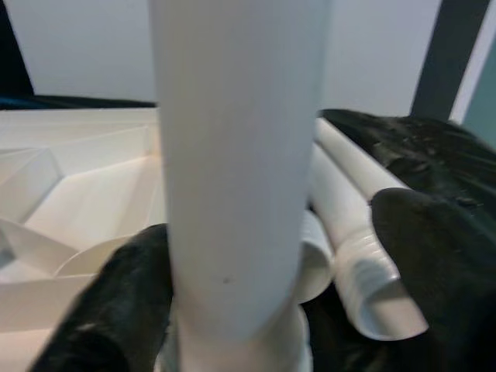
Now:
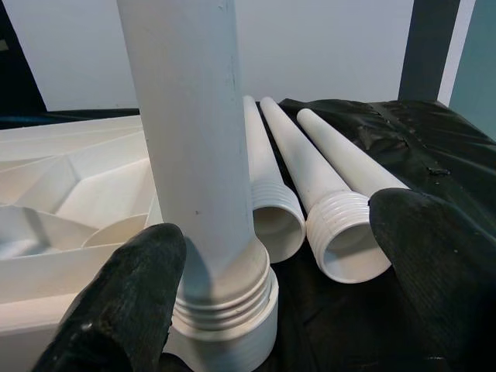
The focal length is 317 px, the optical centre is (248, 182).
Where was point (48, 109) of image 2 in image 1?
[35, 93]
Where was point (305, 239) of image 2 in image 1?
[332, 279]
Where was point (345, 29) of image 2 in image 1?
[360, 35]
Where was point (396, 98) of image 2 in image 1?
[409, 114]
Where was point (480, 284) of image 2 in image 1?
on the gripper
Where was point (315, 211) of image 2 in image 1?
[347, 250]
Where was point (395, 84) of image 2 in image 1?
[407, 98]
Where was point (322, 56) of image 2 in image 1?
[334, 62]
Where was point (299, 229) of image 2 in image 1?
[325, 266]
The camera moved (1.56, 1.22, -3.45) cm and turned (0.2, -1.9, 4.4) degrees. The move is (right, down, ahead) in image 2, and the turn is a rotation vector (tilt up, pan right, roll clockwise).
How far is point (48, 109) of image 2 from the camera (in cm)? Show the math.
In image 1: (35, 93)
Lens distortion: small
With the camera's turn undone = (35, 93) rotated by (-0.2, 1.9, -4.4) degrees = (44, 112)
Shift in x = 44 - 48 = -4 px, too small to triangulate
Depth by eye ~ 68.1 cm
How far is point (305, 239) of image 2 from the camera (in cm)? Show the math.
In image 1: (332, 279)
Lens distortion: small
With the camera's turn undone = (332, 279) rotated by (-0.2, 1.9, -4.4) degrees = (351, 274)
Shift in x = 351 - 305 = 46 px
Pixels from centre = 351 - 248 = 103 px
Depth = (focal length * move right - pixels from centre * move ahead) / shift = (317 * 1.56 - 103 * (-3.45)) / 46 = (494.52 - (-355.35)) / 46 = 849.87 / 46 = 18.5 cm
